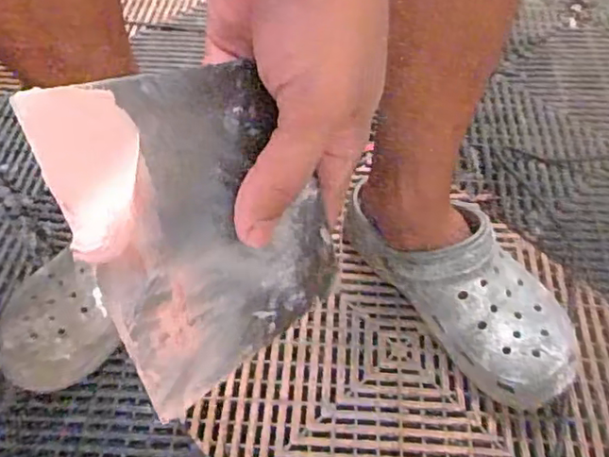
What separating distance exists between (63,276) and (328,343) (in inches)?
10.40

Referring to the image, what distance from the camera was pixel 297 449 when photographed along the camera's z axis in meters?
0.54

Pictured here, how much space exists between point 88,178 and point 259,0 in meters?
0.09

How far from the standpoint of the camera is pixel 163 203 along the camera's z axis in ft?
0.75

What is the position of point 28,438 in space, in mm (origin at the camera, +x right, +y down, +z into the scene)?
(-247, 188, 549)

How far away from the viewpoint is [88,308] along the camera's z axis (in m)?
0.57

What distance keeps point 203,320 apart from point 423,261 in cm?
34.3

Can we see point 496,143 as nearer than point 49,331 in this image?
No

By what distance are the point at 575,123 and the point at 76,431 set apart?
67.2 centimetres

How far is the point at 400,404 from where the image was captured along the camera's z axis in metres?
0.55

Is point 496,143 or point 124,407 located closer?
point 124,407

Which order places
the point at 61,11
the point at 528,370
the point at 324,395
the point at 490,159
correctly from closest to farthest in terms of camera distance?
the point at 61,11, the point at 528,370, the point at 324,395, the point at 490,159

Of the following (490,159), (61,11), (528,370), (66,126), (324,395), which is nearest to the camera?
(66,126)

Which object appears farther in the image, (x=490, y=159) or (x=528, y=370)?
(x=490, y=159)

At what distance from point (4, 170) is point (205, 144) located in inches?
24.77

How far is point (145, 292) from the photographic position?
23.8 centimetres

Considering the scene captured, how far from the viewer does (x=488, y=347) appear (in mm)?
535

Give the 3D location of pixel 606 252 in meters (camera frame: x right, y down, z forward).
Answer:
(0.323, 0.026, 0.651)

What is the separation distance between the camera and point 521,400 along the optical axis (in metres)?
0.51

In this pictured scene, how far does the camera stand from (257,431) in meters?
0.55

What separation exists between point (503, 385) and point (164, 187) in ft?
1.31

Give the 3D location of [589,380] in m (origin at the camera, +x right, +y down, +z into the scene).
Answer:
(0.266, 0.142, 0.568)

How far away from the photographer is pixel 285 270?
271 mm
